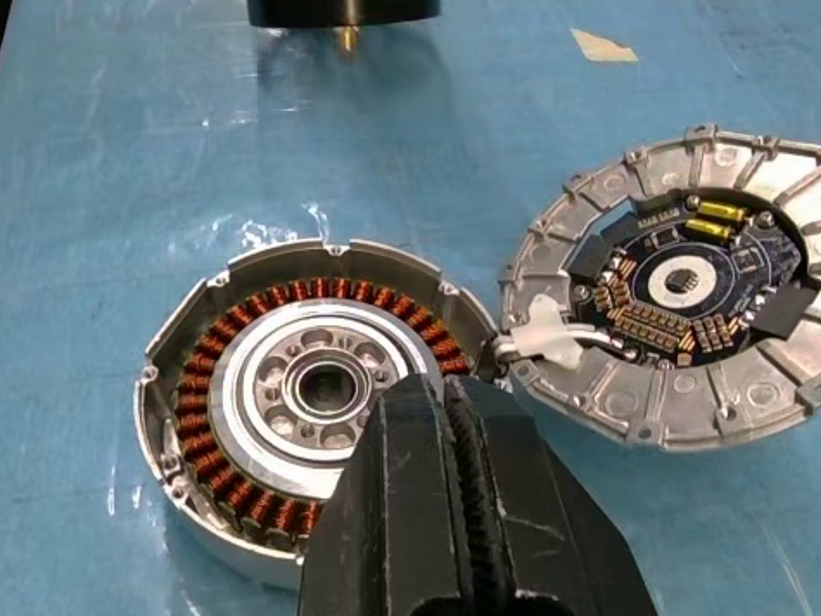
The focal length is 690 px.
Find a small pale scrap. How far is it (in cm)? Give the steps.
Location: (597, 47)
Edge pixels: (578, 42), (635, 62)
Span in pixels = sqrt((635 - 578)^2 + (62 - 42)^2) = 60 px
True span: about 3.0 cm
Depth = focal length * true span / span in pixels = 690 * 3.0 / 60 = 34.5 cm
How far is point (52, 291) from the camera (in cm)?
24.2
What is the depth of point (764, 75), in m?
0.331
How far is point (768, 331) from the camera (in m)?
0.156
